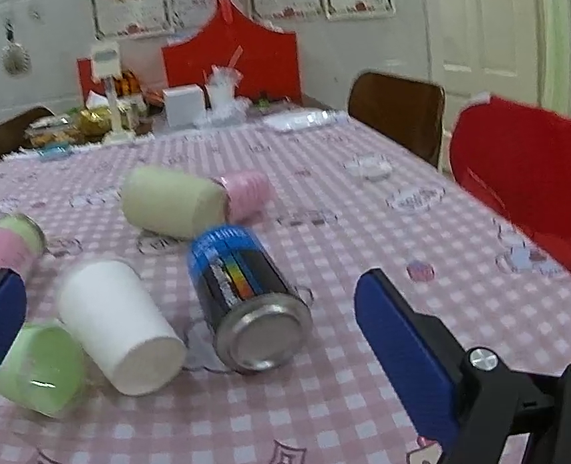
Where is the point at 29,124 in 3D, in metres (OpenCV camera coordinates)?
(-0.719, -0.292, 0.977)

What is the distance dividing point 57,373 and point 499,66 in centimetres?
243.8

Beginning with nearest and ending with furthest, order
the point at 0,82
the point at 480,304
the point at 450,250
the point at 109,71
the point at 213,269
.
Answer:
1. the point at 213,269
2. the point at 480,304
3. the point at 450,250
4. the point at 109,71
5. the point at 0,82

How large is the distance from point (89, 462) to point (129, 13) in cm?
136.5

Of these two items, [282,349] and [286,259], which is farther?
[286,259]

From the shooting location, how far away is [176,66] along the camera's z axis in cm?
112.0

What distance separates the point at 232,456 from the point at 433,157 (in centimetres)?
79.5

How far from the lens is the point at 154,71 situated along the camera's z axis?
1278mm

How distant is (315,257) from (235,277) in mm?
152

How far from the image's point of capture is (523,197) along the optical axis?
2.040ft

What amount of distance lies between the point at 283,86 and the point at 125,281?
104.0cm

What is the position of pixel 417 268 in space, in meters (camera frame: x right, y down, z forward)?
(0.127, 0.038, 0.382)

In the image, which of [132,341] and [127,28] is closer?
[132,341]

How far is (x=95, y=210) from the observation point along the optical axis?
20.97 inches

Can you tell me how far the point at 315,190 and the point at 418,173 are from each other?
162 mm

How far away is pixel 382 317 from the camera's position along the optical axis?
4.30 inches

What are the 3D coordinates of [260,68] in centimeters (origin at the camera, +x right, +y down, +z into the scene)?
(-6.4, -47.7, 115.0)

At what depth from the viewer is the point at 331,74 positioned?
1418mm

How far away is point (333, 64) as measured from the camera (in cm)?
140.3

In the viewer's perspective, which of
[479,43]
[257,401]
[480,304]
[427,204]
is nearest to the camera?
[257,401]

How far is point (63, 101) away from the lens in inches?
49.08

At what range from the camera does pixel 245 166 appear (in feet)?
2.206

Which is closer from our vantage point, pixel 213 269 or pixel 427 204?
pixel 213 269
